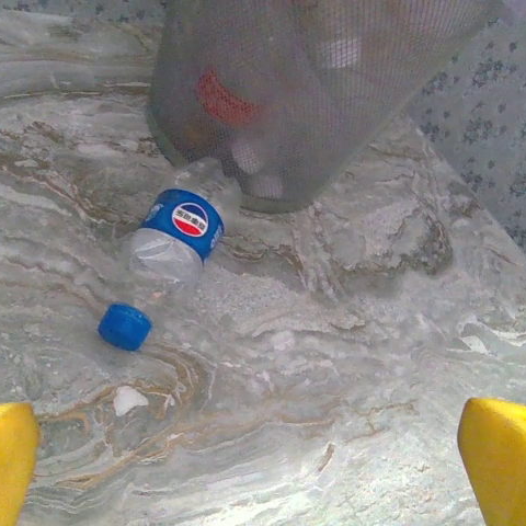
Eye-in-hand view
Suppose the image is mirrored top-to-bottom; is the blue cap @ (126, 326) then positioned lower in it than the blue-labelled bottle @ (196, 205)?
no

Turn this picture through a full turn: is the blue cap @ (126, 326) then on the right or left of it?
left

